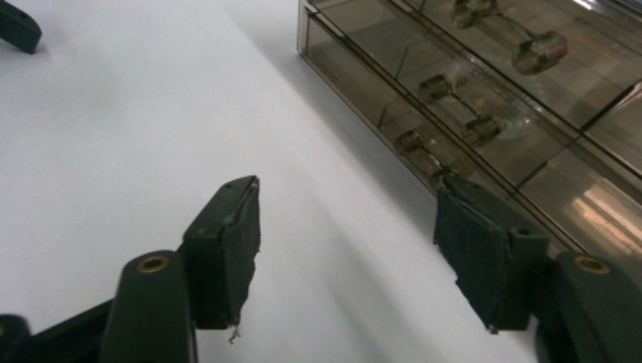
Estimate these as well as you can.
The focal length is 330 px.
Operator: Which one's nearer, the spot at (412, 325) or the spot at (280, 174)?
Robot: the spot at (412, 325)
Operator: how far away is the spot at (353, 227) from the camera in this shot
Robot: 6.2in
Operator: Depth to the spot at (309, 233), please.
Robot: 6.1in
Operator: Could you estimate how far the spot at (296, 158) is from the camera?
Robot: 6.9in
